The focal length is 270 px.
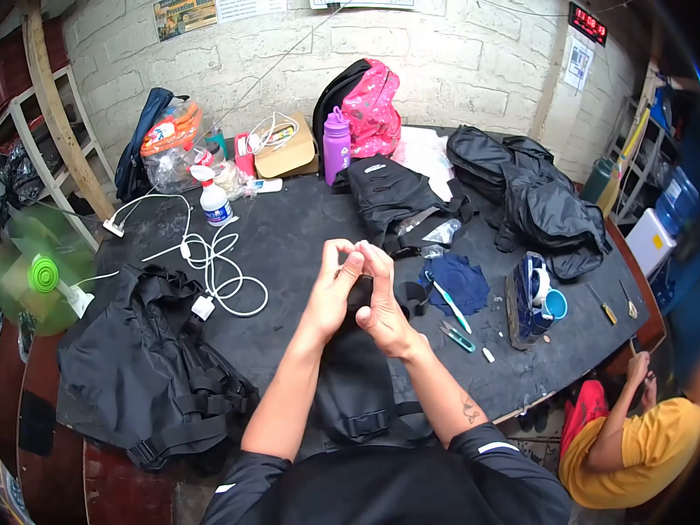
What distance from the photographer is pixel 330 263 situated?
1.027 ft

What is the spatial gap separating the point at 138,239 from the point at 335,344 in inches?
28.72

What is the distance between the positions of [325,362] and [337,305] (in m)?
0.16

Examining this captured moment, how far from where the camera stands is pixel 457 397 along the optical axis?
1.045ft

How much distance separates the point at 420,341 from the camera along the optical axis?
0.33 meters

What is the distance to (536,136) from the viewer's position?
1.18m

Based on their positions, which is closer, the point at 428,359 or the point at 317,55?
the point at 428,359

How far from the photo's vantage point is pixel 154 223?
71.1 centimetres

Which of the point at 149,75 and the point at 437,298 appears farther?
the point at 149,75

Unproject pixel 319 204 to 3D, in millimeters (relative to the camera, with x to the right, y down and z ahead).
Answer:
(-88, -171, 776)

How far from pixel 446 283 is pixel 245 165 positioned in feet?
2.29

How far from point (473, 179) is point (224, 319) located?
34.16 inches

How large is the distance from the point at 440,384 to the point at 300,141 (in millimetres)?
772

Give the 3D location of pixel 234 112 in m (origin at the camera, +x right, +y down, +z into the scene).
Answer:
(-0.511, -0.681, 1.001)

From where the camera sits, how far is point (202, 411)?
0.29m

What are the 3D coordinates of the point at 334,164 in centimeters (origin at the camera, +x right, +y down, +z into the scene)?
(-4.3, -28.8, 75.6)

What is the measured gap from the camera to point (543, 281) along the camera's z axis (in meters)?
0.49

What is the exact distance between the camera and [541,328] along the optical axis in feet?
1.51

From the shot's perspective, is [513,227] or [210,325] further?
[513,227]

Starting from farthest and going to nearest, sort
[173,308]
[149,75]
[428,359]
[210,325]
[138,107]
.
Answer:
1. [138,107]
2. [149,75]
3. [210,325]
4. [173,308]
5. [428,359]

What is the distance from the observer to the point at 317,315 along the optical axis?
0.909 feet

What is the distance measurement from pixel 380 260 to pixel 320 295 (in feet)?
0.25

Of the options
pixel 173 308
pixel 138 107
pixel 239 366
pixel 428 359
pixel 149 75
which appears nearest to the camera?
pixel 428 359
